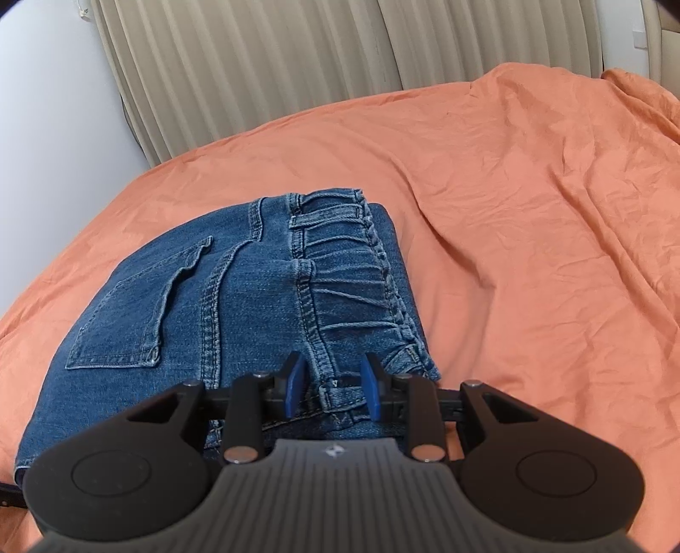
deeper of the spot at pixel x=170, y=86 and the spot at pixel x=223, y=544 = the spot at pixel x=170, y=86
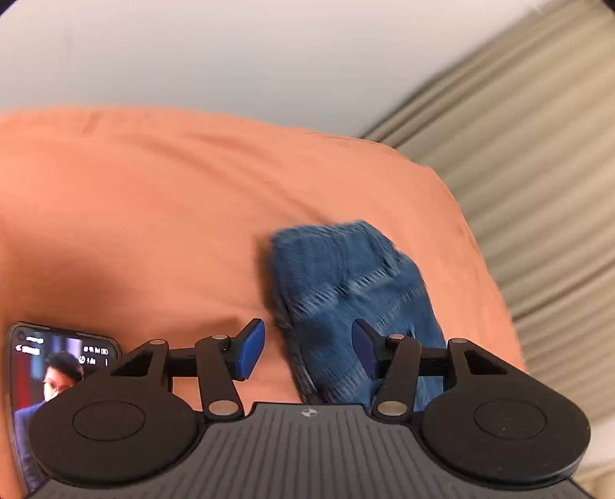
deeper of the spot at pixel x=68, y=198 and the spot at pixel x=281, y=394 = the spot at pixel x=281, y=394
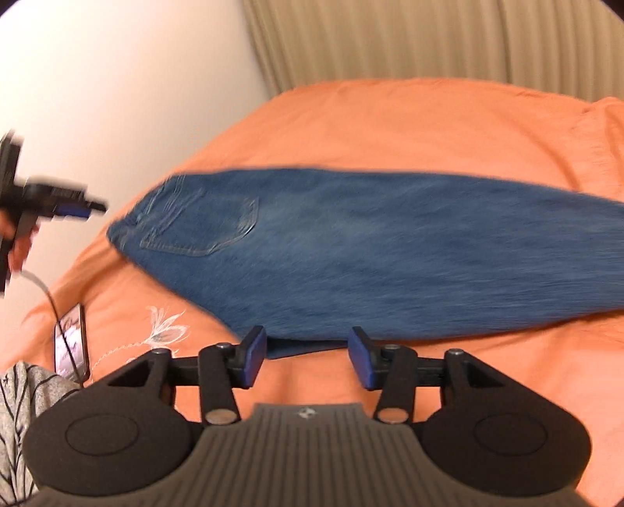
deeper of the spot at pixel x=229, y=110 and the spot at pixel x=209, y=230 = the spot at pixel x=229, y=110
